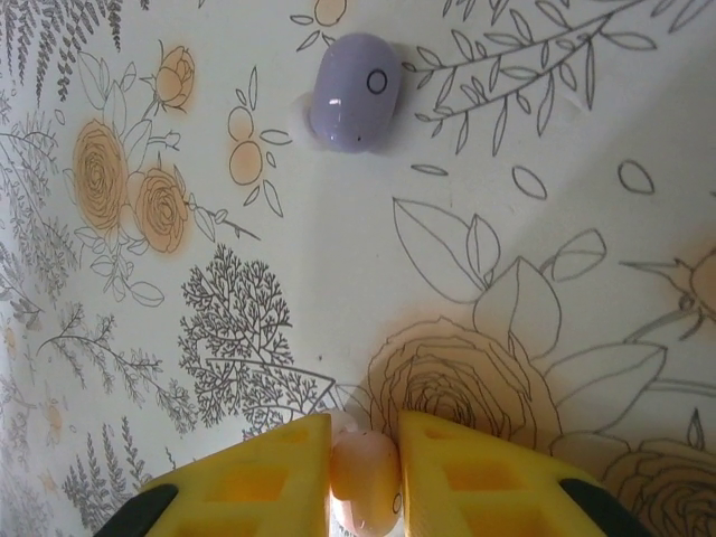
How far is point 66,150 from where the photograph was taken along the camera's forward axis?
0.171 meters

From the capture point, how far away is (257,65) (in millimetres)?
107

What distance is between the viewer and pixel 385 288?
94 mm

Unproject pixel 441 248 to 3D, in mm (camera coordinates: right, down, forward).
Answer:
(16, -4, 85)

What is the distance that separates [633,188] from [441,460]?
52 millimetres

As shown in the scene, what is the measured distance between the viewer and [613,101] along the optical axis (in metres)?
0.066

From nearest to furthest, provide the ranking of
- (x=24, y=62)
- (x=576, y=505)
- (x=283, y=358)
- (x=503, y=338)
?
(x=576, y=505), (x=503, y=338), (x=283, y=358), (x=24, y=62)

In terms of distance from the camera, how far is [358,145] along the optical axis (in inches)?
3.37

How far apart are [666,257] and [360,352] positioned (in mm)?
61

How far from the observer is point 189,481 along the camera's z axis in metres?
0.064

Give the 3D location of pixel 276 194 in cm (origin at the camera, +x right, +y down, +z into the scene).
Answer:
(-2.1, -1.8, 10.8)

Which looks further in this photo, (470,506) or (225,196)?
(225,196)

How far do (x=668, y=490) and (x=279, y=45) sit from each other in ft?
0.380

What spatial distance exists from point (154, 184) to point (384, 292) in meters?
0.090

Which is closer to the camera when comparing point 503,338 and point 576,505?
point 576,505

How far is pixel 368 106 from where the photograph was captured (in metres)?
0.080

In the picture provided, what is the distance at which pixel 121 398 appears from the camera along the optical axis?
0.169 metres

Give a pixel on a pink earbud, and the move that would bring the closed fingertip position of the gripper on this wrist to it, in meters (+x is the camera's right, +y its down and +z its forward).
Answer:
[364, 490], offset (-0.001, 0.009, -0.007)
